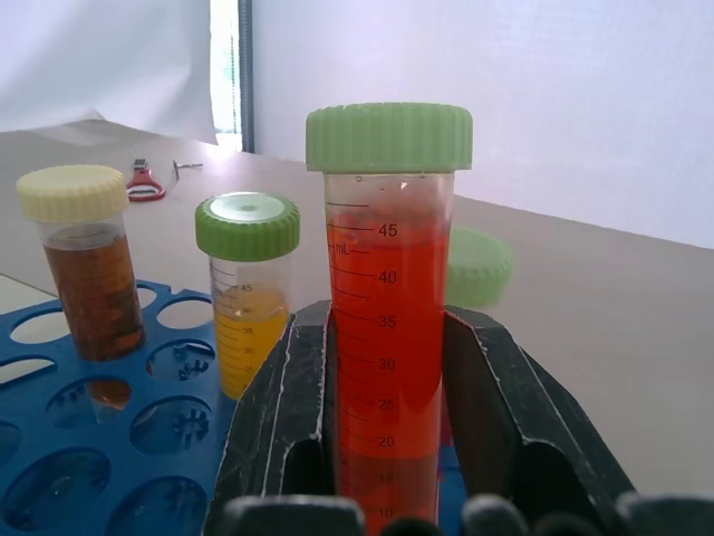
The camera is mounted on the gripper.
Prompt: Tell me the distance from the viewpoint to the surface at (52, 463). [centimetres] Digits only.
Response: 13.7

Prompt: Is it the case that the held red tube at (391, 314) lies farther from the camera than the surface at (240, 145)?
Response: No

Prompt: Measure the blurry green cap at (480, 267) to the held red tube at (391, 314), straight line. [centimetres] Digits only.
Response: 5.4

